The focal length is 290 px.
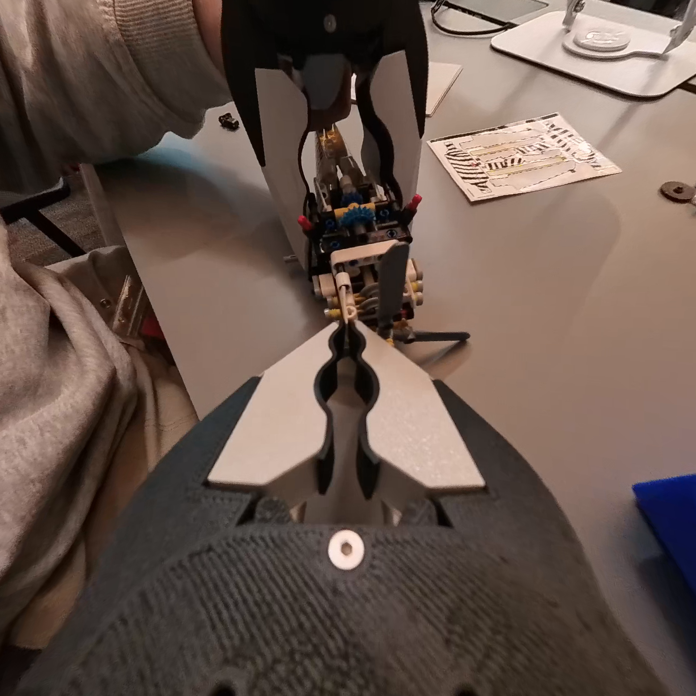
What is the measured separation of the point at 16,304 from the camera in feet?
0.670

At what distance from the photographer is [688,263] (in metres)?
0.212

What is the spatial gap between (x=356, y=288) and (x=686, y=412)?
19.8cm

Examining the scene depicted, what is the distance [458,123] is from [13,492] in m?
0.472

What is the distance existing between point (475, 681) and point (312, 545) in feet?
0.090

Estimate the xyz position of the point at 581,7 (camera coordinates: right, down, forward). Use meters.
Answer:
(0.307, -0.449, 0.385)

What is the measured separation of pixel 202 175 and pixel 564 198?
33.9 centimetres

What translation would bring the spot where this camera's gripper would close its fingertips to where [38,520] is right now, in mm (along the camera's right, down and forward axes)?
(-204, 128, 40)

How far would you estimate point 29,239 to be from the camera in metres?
1.314

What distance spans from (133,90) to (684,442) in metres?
0.426

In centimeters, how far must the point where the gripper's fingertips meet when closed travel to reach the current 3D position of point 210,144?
30.8

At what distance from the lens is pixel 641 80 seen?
327 mm

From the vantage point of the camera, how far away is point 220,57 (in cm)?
19.4

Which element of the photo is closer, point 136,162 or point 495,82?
point 136,162

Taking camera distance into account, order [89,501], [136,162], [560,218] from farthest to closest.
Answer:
[136,162] → [560,218] → [89,501]

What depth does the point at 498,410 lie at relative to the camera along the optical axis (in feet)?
0.560

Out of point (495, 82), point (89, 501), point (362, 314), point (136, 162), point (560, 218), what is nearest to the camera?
point (362, 314)

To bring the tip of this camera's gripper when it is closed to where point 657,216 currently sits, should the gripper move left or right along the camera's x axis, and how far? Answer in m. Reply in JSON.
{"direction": "right", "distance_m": 0.248}

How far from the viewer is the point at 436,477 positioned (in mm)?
65

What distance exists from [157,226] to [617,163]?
423mm

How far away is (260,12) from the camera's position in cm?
13.1

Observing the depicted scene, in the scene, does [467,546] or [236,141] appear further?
[236,141]

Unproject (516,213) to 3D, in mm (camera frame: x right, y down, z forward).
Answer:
(142, -113, 246)

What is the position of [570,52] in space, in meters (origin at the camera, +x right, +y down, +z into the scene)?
(0.280, -0.373, 0.369)

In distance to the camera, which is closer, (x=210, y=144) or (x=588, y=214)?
(x=588, y=214)

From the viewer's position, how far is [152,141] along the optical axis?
0.884ft

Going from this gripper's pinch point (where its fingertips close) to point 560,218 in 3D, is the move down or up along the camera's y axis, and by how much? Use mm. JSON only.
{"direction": "up", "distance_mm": 92}
